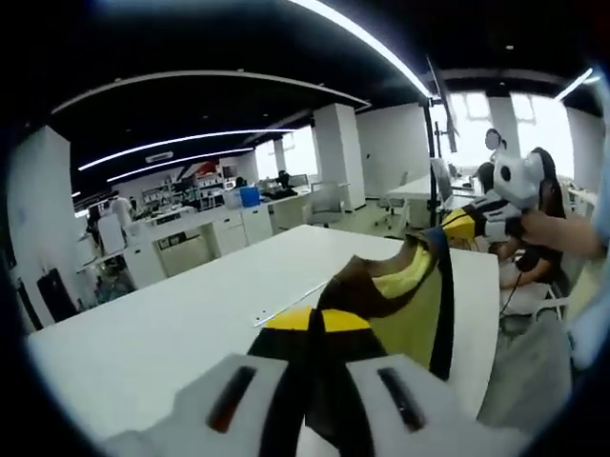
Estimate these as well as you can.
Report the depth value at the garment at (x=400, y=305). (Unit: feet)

about 0.5 feet

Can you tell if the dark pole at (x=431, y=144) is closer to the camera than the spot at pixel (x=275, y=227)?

yes

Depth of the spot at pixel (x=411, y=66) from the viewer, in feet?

about 7.8 feet

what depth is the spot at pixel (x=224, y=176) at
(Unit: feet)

about 15.8 feet

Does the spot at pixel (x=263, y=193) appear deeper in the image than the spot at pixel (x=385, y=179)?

no

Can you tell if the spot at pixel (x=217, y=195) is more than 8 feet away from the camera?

yes

